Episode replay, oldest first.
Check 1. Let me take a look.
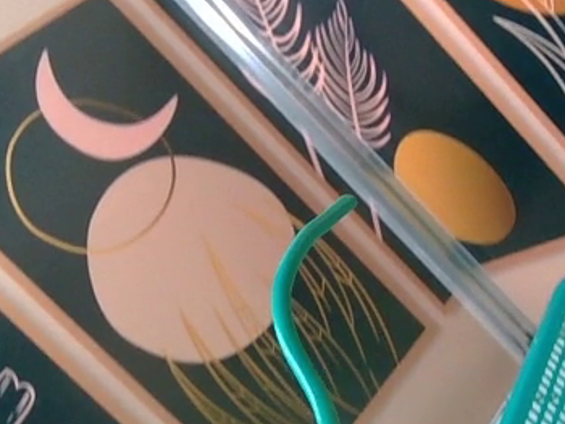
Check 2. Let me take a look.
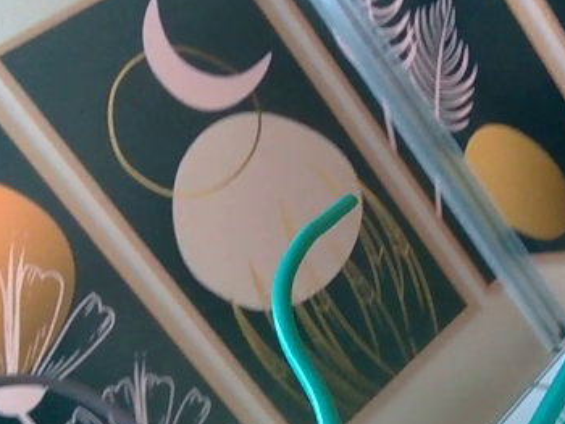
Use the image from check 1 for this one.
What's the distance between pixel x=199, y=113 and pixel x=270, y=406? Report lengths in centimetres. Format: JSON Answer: {"answer_cm": 37.6}
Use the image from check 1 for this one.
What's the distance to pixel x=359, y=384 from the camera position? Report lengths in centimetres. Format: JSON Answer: {"answer_cm": 79.6}
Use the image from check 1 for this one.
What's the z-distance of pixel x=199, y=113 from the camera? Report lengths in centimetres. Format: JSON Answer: {"answer_cm": 82.8}
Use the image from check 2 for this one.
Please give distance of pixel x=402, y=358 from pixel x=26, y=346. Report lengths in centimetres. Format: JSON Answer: {"answer_cm": 47.5}
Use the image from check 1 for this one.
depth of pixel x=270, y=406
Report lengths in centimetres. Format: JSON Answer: {"answer_cm": 75.2}
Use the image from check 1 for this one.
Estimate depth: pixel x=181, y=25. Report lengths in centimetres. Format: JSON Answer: {"answer_cm": 85.2}
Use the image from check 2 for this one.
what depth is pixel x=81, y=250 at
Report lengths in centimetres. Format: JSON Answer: {"answer_cm": 74.6}
